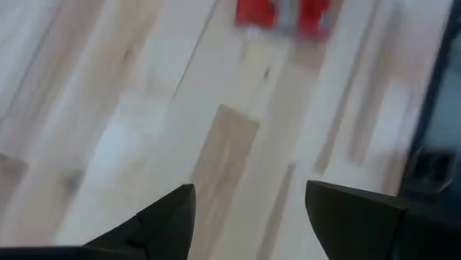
Say how the jaws should travel, in their own frame, to arrive at the loose bag @ (289, 15). (Unit: m) Format: JSON Count right and up and forward as positive. -> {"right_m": 0.062, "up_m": 0.097, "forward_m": 0.235}
